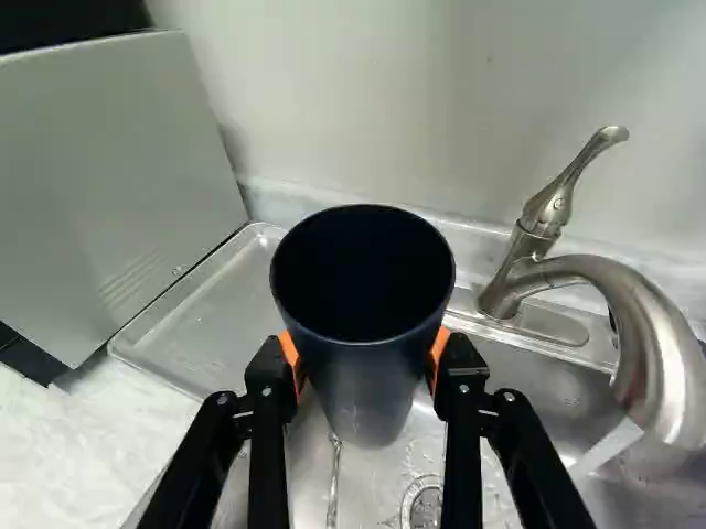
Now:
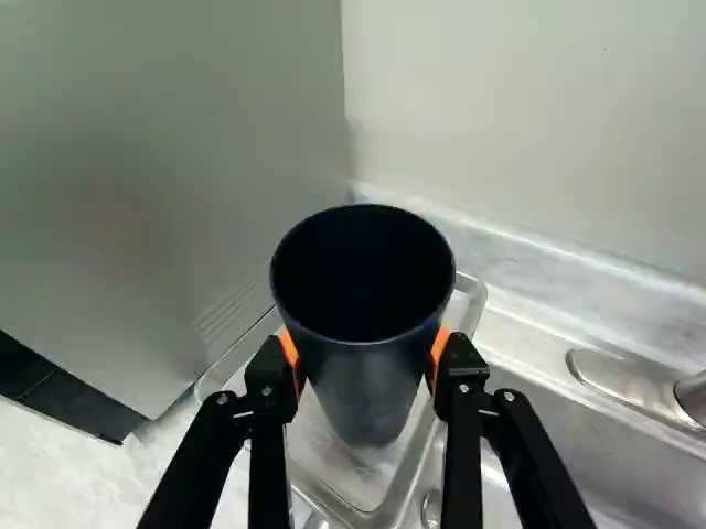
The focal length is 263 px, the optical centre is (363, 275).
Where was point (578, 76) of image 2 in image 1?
[371, 82]
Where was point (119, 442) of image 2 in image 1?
[45, 385]
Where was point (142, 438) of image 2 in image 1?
[65, 387]
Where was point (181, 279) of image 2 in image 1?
[80, 252]
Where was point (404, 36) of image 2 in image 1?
[253, 58]
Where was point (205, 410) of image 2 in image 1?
on the gripper
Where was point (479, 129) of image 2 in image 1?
[324, 125]
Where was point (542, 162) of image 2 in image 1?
[370, 146]
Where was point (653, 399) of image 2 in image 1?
[466, 306]
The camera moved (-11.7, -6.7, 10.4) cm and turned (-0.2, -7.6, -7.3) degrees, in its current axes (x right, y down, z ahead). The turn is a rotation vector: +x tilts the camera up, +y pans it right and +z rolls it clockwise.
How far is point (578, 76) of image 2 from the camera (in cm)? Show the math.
In image 1: (371, 82)
Lens distortion: too large to triangulate
Depth by eye ≈ 24.4 cm
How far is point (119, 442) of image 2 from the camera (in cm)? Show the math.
In image 1: (45, 385)
Lens distortion: too large to triangulate
Depth by eye ≈ 22.5 cm
